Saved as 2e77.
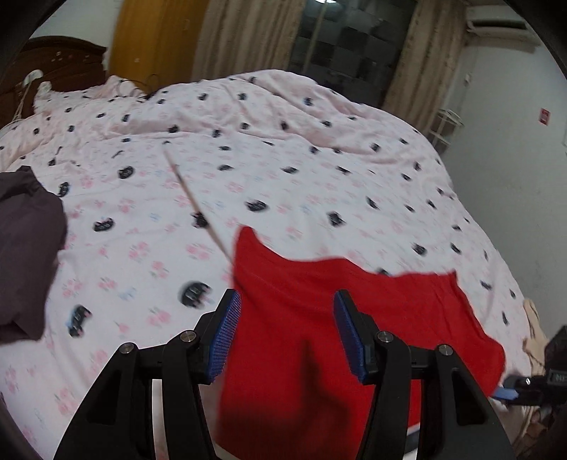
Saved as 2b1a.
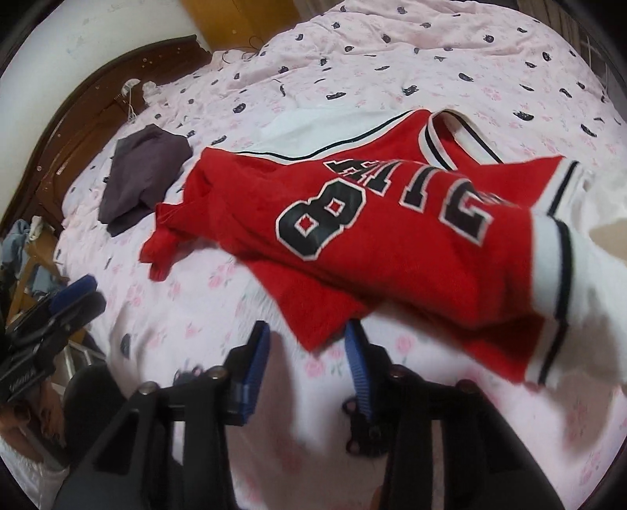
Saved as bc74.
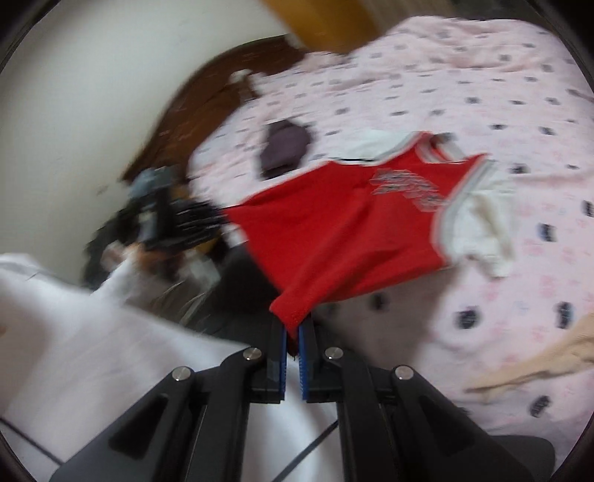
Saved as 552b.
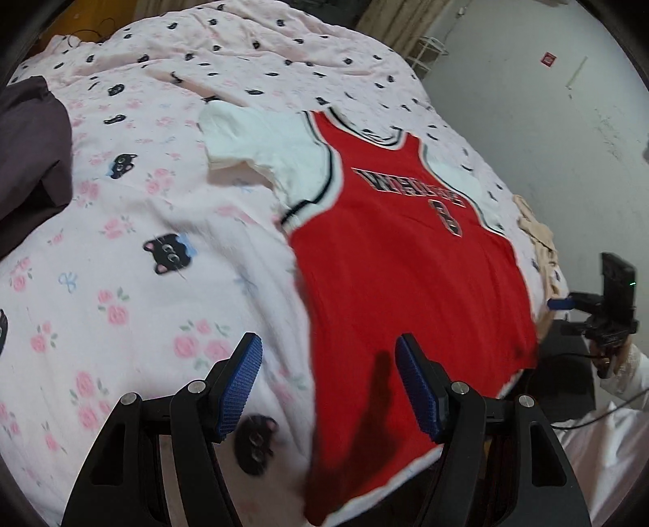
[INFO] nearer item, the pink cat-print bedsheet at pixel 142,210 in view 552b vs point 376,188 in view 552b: the pink cat-print bedsheet at pixel 142,210 in view 552b
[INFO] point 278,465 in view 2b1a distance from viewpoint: 92 mm
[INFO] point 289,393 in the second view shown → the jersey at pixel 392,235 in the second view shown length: 93 mm
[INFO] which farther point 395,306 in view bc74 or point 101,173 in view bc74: point 101,173 in view bc74
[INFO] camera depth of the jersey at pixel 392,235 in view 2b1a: 95 mm
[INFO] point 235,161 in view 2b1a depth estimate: 159 mm
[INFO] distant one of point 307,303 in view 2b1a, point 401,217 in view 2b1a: point 307,303 in view 2b1a
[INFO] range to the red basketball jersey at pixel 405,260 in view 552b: 182 mm
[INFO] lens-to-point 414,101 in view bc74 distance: 487 mm
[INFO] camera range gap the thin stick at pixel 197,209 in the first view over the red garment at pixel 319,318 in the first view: 103 mm
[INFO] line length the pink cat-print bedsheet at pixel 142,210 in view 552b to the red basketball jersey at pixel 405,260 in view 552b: 193 mm
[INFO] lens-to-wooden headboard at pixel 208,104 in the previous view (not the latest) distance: 1289 mm
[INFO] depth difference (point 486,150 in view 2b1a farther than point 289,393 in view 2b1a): 36 mm
